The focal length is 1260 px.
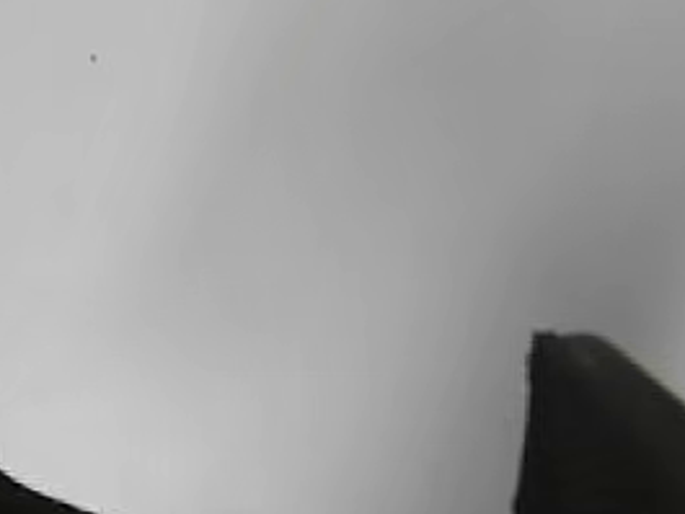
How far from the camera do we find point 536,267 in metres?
0.349

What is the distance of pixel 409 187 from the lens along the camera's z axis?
0.347 metres

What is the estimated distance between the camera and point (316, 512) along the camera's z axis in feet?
1.137

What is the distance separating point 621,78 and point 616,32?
1.3 centimetres

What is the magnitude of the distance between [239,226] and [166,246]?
0.021m

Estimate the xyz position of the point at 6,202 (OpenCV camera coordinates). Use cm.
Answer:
(-9.2, -1.5, 34.1)

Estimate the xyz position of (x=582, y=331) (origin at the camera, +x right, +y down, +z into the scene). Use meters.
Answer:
(0.064, 0.020, 0.350)

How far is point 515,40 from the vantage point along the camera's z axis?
13.72 inches

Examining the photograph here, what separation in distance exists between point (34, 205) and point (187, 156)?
0.144ft

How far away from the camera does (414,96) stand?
34.7cm

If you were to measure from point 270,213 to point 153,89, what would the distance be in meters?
0.047

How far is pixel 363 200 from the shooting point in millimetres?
346

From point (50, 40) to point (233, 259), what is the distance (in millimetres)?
79

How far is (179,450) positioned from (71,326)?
4.5 cm

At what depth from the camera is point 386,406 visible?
13.67 inches

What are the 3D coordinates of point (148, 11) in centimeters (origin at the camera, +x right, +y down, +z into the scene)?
(-5.3, -6.8, 34.3)

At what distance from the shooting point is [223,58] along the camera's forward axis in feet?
1.128

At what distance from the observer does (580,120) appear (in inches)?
13.76
